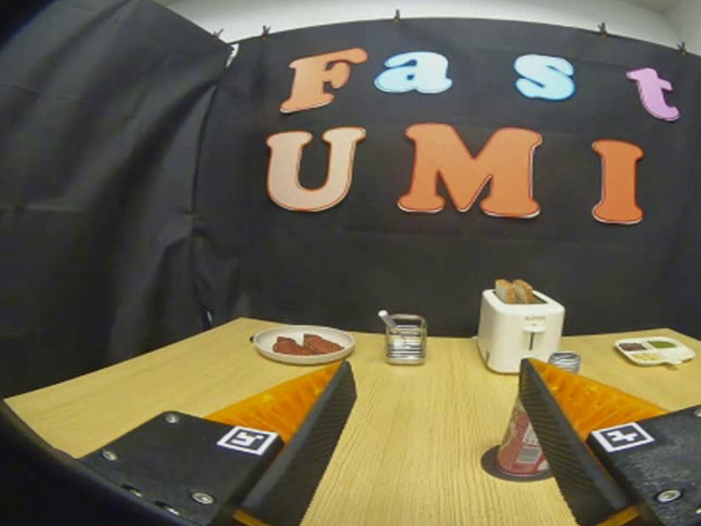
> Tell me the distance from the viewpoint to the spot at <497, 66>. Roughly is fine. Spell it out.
eight hundred forty-five millimetres
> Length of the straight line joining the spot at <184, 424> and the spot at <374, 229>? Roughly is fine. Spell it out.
nine hundred twenty-seven millimetres
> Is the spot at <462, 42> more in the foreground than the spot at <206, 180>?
yes
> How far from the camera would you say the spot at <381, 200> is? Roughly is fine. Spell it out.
nine hundred seventy-five millimetres
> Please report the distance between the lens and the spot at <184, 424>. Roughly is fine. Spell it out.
eighty-four millimetres
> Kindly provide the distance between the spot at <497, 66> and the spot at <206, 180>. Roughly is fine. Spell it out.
one thousand twenty-five millimetres
